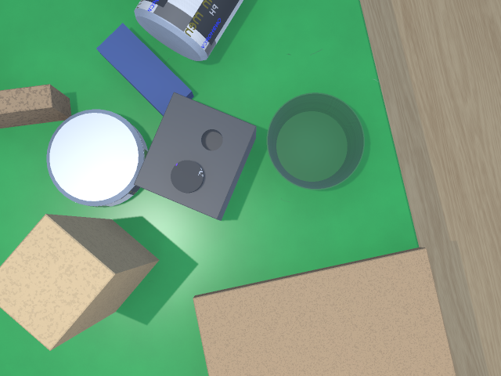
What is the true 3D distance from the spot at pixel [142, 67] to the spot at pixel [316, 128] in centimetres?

17 cm

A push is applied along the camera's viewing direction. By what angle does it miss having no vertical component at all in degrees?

86°

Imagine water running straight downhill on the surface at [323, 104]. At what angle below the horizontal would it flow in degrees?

75°

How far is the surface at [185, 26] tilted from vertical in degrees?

65°

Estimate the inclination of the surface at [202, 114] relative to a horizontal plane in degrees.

0°

